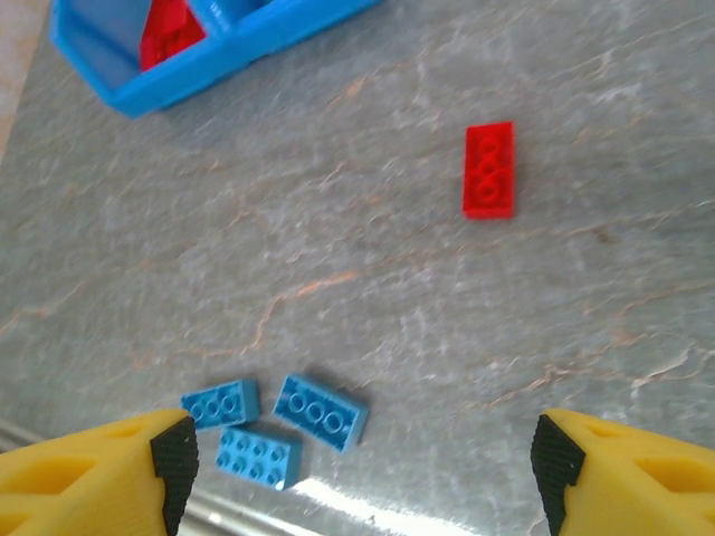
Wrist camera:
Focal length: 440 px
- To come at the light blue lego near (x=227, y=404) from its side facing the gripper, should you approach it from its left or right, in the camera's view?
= right
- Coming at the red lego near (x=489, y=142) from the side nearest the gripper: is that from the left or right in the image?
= left
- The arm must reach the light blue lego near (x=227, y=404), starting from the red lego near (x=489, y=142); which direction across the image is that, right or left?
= left
